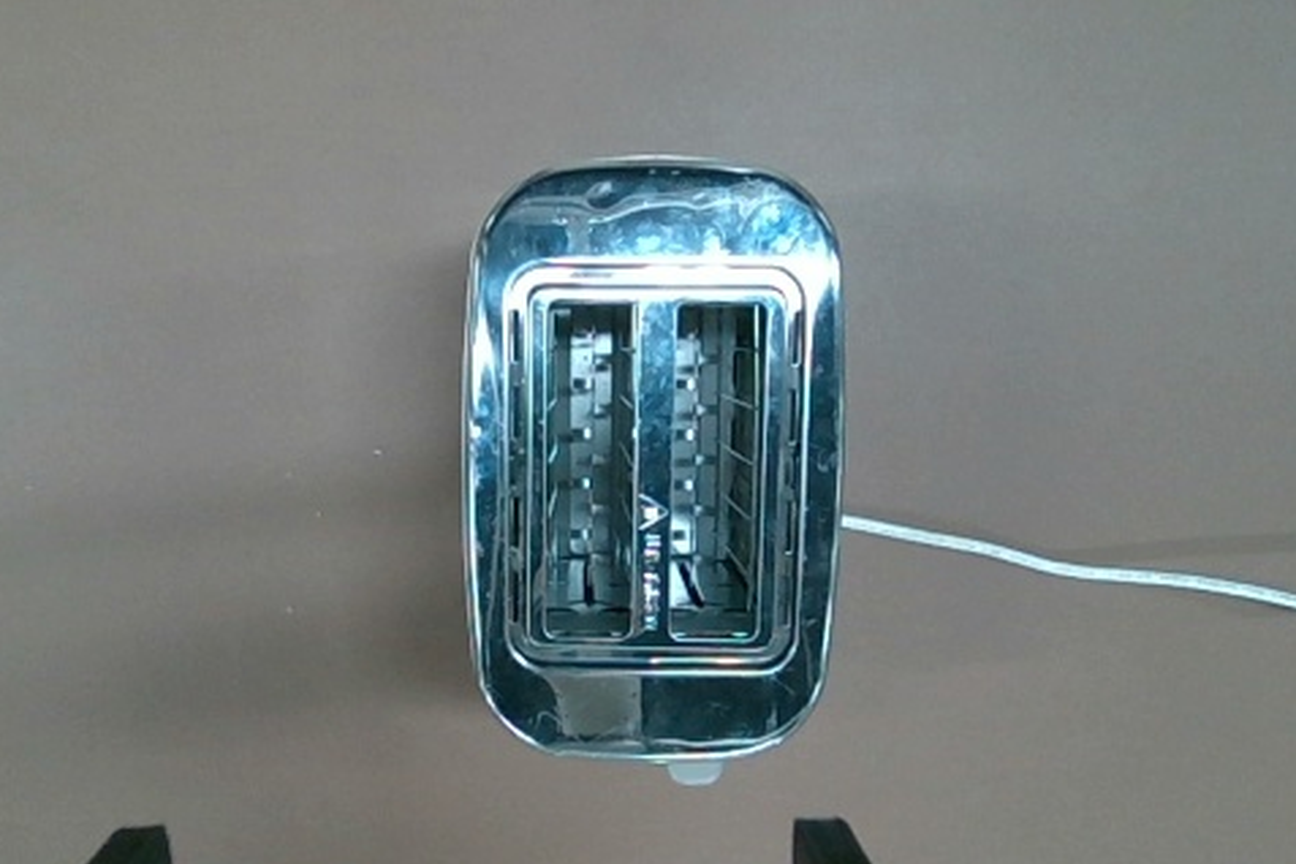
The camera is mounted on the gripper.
What's the overall length of the toaster? No need to be exact. Answer in a sentence. -> My estimate is 24 cm.
How much is the width of the toaster? No need to be exact. Tell me briefly. -> Roughly 15 cm.
